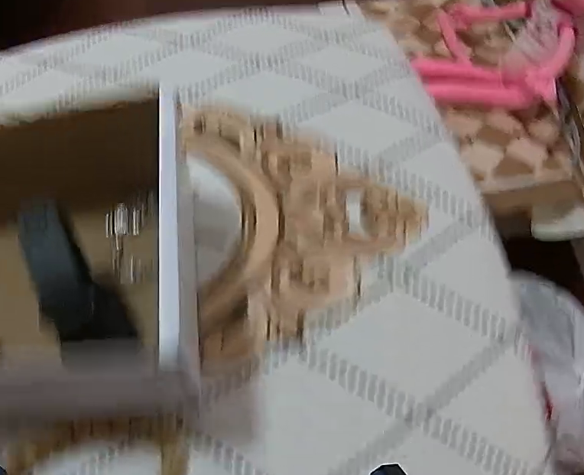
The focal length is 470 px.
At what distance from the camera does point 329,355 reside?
0.202 metres

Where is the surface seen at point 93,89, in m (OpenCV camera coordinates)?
(-0.131, -0.109, 0.299)

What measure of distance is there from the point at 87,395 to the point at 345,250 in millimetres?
139

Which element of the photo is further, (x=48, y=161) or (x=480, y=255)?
(x=480, y=255)

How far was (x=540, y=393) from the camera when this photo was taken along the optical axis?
0.200 meters

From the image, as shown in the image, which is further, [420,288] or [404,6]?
[404,6]

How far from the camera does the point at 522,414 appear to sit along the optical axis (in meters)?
0.192

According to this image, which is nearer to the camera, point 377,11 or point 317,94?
point 317,94

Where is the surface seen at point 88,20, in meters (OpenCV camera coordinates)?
(-0.541, -0.666, 1.190)

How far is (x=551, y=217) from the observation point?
1.926 feet

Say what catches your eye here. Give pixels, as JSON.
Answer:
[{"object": "plush toy", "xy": [512, 41]}]

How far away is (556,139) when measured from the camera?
650 mm

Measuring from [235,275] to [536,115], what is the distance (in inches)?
26.01

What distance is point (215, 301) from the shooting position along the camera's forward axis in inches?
8.38

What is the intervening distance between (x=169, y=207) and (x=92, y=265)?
0.297 feet

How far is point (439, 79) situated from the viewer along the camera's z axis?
670mm

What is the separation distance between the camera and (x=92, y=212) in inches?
9.26

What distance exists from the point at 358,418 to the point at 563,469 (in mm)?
559
